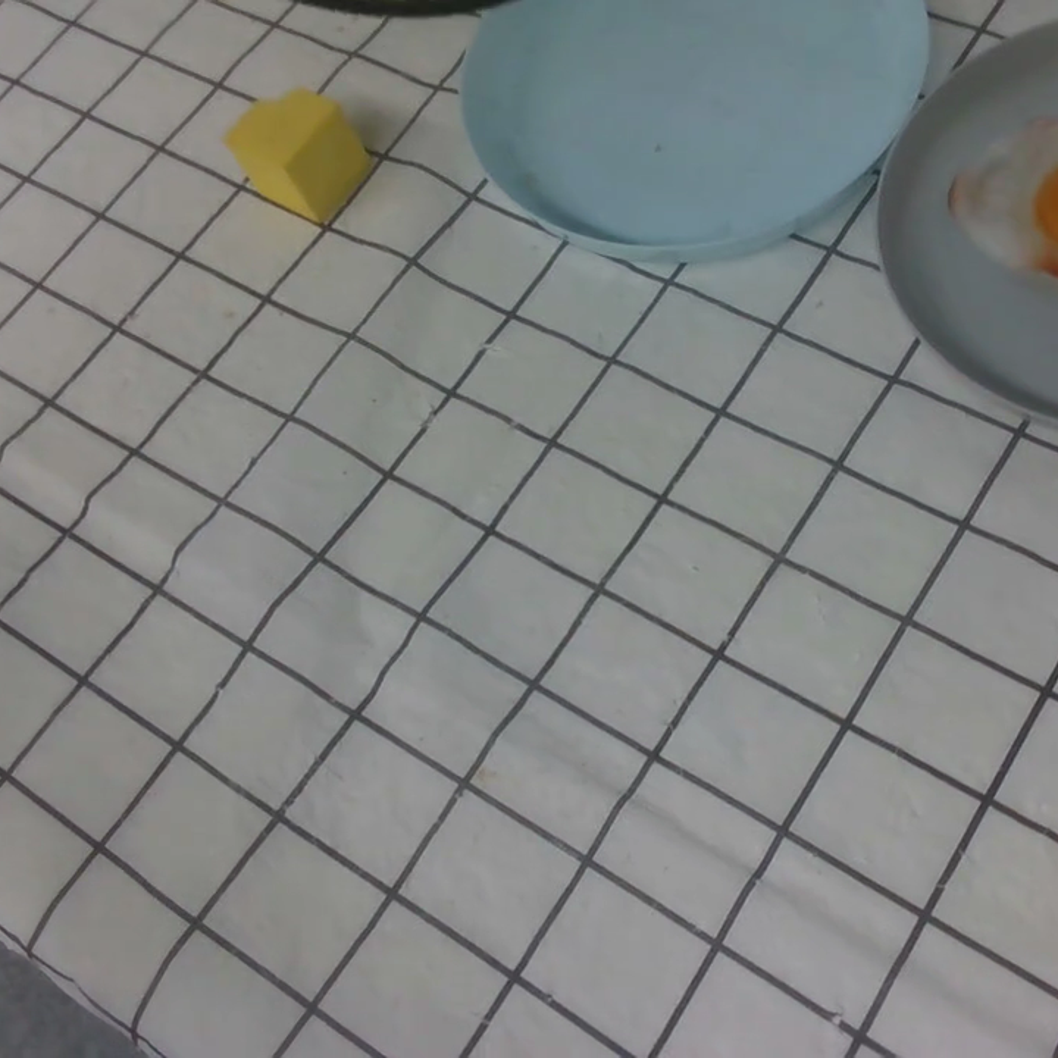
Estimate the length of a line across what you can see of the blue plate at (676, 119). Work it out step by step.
Actual size ≈ 17.0 cm
Edge pixels: (468, 130), (897, 130)
Size in pixels = 897 - 468 = 429 px
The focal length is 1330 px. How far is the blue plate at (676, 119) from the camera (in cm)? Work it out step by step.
Distance from the camera = focal length × actual size / size in pixels = 1330 × 17.0 / 429 = 52.7 cm
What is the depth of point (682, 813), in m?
0.417
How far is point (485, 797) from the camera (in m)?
0.431
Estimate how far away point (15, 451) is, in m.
0.527
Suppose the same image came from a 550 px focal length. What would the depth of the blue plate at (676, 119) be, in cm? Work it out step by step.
Distance from the camera = focal length × actual size / size in pixels = 550 × 17.0 / 429 = 21.8 cm
